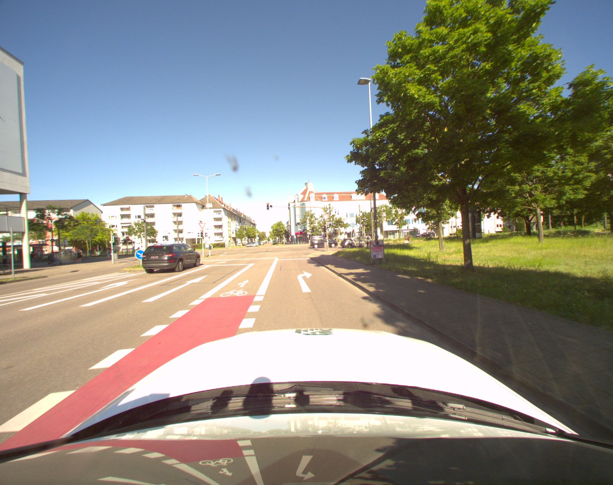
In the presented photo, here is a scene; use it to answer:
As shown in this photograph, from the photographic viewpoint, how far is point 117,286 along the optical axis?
9070 mm

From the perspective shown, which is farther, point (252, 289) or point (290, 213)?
point (290, 213)

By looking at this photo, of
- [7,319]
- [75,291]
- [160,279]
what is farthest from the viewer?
[160,279]

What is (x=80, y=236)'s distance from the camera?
58.8 meters

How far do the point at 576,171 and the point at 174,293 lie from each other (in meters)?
26.9

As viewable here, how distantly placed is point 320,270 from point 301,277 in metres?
2.03

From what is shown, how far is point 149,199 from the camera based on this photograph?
74.2m

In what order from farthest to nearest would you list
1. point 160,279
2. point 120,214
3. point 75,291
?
point 120,214, point 160,279, point 75,291

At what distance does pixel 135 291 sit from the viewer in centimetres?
778

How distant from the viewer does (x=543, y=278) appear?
578 centimetres

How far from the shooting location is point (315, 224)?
7653 cm

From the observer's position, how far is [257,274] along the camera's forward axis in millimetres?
11018

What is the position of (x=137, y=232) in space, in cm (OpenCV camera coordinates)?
(-4395, -210, 5828)

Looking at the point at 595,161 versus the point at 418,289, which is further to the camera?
the point at 595,161

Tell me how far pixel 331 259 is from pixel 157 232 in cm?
6313

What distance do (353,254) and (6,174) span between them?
97.3 ft

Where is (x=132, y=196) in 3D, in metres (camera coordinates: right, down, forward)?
(-59.03, -14.45, 75.97)

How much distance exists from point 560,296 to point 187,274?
13.5 m

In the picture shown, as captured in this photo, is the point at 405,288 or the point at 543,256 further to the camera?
the point at 543,256

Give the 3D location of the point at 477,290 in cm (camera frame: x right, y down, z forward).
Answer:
(388, 113, 534)

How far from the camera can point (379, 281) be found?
7289mm

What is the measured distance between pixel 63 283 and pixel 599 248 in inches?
983

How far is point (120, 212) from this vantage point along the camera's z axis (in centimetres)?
7028
